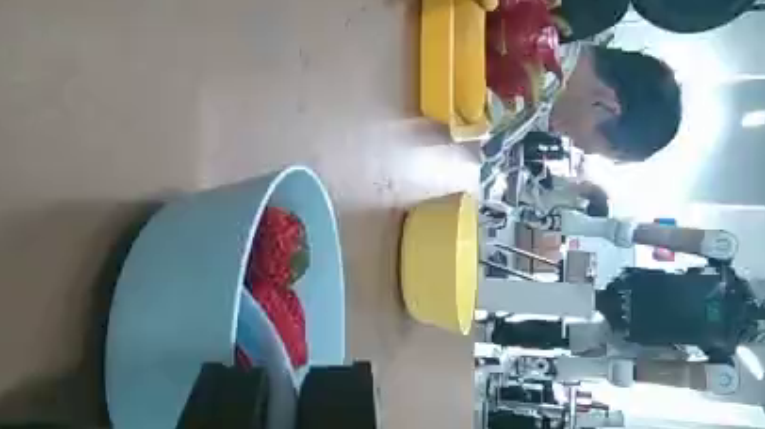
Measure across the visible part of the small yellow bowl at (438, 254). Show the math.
Physical size ~ 10.0 cm
Opposite edges: (439, 198), (439, 326)
Size in the image = 326 - 198 = 128 px
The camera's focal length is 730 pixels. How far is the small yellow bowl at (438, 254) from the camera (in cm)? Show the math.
Depth = focal length * physical size / size in the image = 730 * 10.0 / 128 = 57.0 cm
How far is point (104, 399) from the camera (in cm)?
22.4
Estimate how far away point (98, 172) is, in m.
0.220
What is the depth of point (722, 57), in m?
6.700
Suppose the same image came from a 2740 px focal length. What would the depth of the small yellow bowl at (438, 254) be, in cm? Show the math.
Depth = focal length * physical size / size in the image = 2740 * 10.0 / 128 = 214.1 cm
